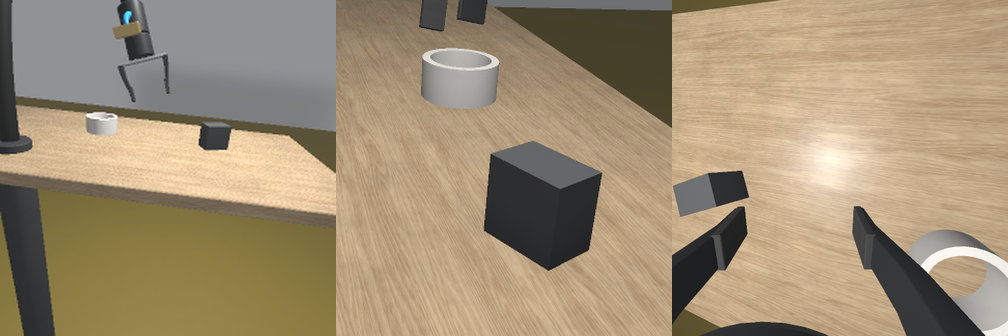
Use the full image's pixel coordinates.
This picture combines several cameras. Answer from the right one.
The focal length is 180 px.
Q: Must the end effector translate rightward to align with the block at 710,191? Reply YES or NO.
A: NO
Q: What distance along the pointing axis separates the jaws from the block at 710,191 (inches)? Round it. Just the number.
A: 4
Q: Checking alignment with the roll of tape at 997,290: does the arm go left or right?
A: right
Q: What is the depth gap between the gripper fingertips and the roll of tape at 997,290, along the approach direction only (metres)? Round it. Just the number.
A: 0.02
